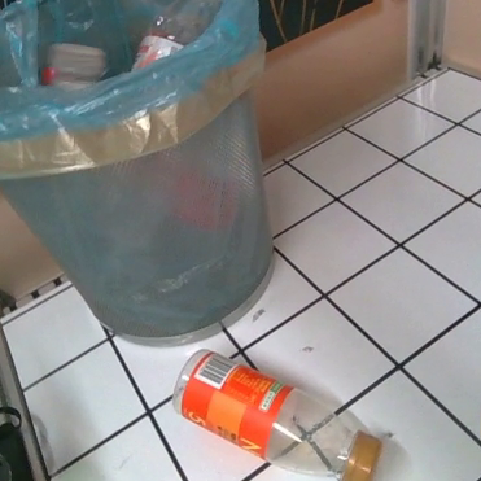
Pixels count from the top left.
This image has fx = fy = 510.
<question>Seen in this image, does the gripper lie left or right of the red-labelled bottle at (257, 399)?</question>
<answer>Left</answer>
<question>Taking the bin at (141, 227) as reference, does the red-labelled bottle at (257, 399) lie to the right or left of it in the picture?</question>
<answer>Right</answer>
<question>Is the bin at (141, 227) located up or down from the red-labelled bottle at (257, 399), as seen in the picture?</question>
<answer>Up</answer>
